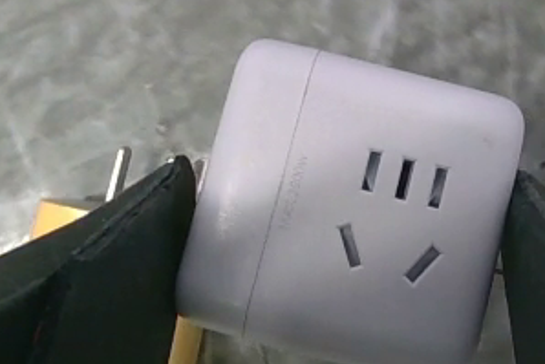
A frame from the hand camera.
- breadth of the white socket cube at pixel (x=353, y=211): 5.5 cm
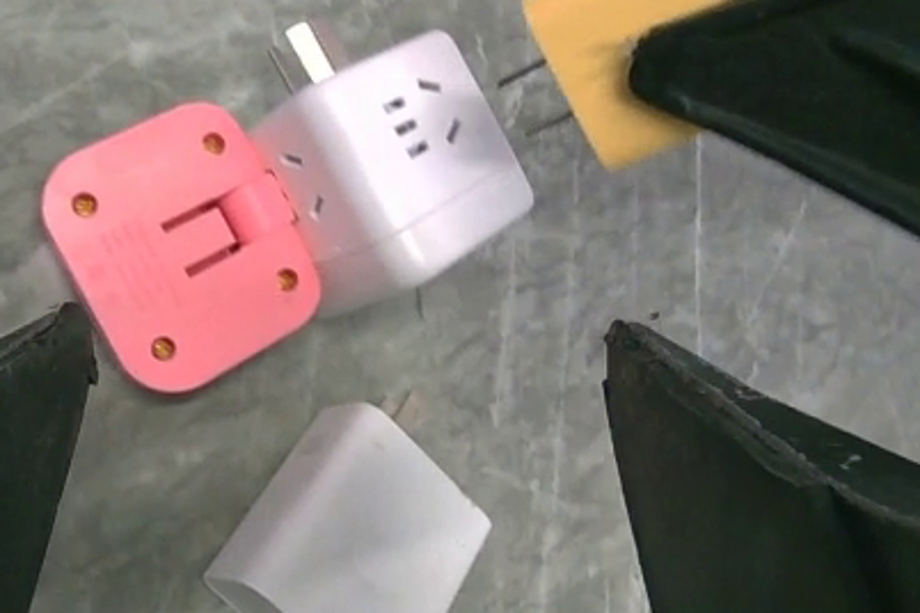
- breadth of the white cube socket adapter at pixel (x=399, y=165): 6.1 cm
